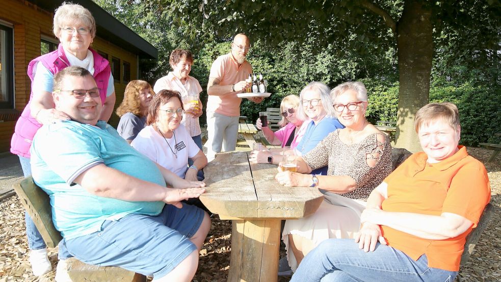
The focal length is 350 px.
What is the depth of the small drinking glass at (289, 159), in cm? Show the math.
Edges: (290, 148), (290, 171)
Actual span ~ 16.3 cm
Span in the image = 171 - 148 = 23 px
Depth = focal length * actual span / span in the image = 350 * 16.3 / 23 = 248.0 cm
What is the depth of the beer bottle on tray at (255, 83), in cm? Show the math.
Edges: (254, 73), (255, 93)
Actual span ~ 22.6 cm
Span in the image = sqrt((255 - 254)**2 + (93 - 73)**2) = 20 px
Depth = focal length * actual span / span in the image = 350 * 22.6 / 20 = 395.5 cm
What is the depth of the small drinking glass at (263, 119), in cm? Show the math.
Edges: (262, 111), (264, 127)
Actual span ~ 18.1 cm
Span in the image = sqrt((264 - 262)**2 + (127 - 111)**2) = 16 px
Depth = focal length * actual span / span in the image = 350 * 18.1 / 16 = 395.9 cm
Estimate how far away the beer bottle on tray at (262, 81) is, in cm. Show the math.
Edges: (261, 73), (262, 93)
Actual span ~ 23.3 cm
Span in the image = sqrt((262 - 261)**2 + (93 - 73)**2) = 20 px
Depth = focal length * actual span / span in the image = 350 * 23.3 / 20 = 407.8 cm
